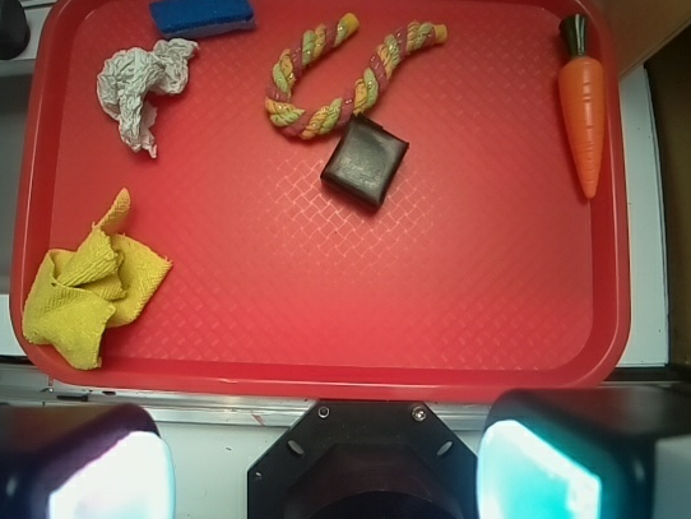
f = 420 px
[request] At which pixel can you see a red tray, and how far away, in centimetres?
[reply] <434, 300>, 28.5 centimetres
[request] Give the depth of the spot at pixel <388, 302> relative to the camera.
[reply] 28.3 centimetres
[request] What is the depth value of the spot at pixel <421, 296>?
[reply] 28.4 centimetres
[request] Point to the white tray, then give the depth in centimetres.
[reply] not in the image
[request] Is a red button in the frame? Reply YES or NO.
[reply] NO
